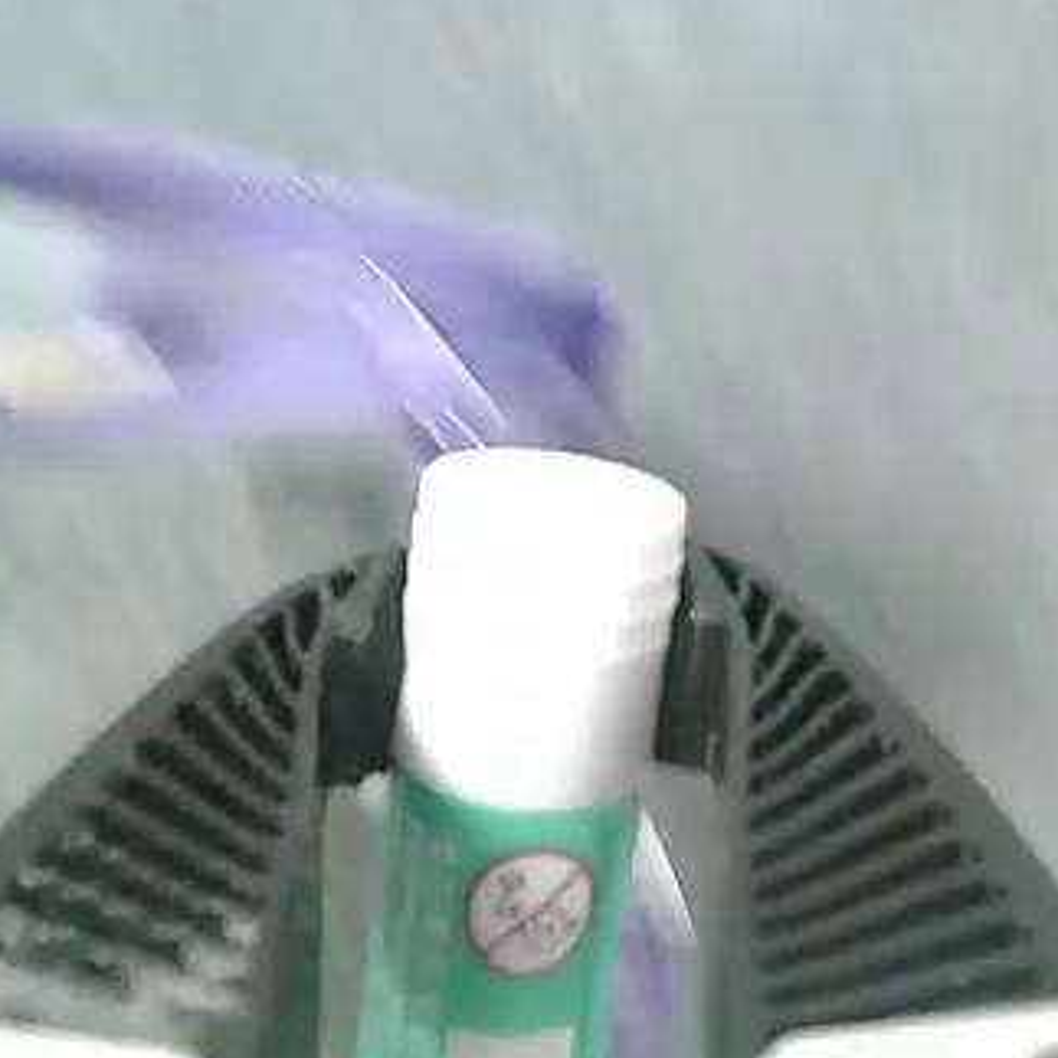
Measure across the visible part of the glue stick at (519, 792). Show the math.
Physical span ≈ 2.0 cm
Endpoints: (394, 777), (638, 808)
Apparent span = √((638 - 394)² + (808 - 777)²) = 246 px
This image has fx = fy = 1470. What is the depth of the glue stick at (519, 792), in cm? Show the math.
Depth = focal length × physical span / apparent span = 1470 × 2.0 / 246 = 12.0 cm
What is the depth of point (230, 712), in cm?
10.5
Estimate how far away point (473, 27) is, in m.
0.486
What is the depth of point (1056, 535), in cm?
36.6
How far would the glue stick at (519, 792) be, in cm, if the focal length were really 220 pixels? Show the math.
Depth = focal length × physical span / apparent span = 220 × 2.0 / 246 = 1.8 cm
